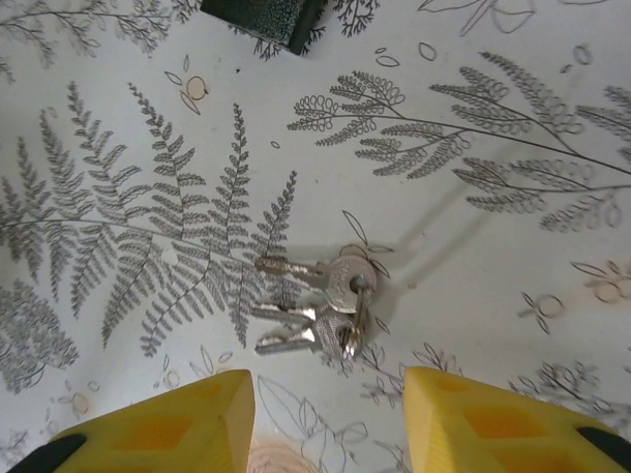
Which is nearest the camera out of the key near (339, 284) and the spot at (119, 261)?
It looks like the key near (339, 284) is nearer.
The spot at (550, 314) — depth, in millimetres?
That's 100 mm.
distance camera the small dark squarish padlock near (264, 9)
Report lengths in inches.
The depth is 4.1 in.
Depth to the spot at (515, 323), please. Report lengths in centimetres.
Roughly 10.3 cm from the viewpoint.
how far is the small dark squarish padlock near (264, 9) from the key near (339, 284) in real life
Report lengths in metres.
approx 0.078 m
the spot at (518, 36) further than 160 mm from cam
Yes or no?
no
